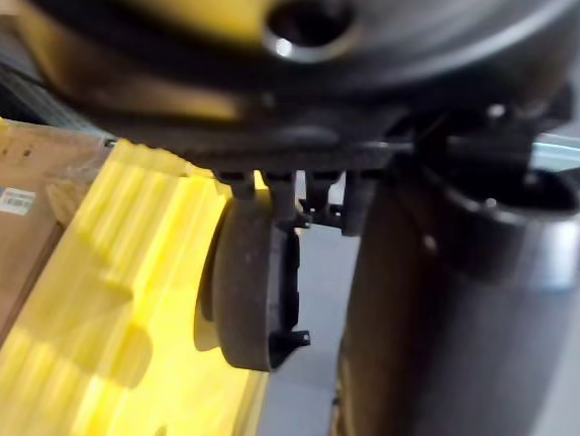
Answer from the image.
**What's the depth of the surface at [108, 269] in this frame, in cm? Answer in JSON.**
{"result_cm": 13.6}

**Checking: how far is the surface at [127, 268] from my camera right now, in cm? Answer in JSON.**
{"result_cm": 13.7}

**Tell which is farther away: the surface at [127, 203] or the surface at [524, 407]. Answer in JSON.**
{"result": "surface at [127, 203]"}

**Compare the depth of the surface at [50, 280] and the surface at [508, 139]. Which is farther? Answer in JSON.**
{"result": "surface at [50, 280]"}

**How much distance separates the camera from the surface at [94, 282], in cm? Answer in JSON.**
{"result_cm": 13.3}

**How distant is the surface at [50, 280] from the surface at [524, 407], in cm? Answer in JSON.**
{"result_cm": 16.9}

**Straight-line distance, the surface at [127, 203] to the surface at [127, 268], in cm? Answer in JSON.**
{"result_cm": 3.1}

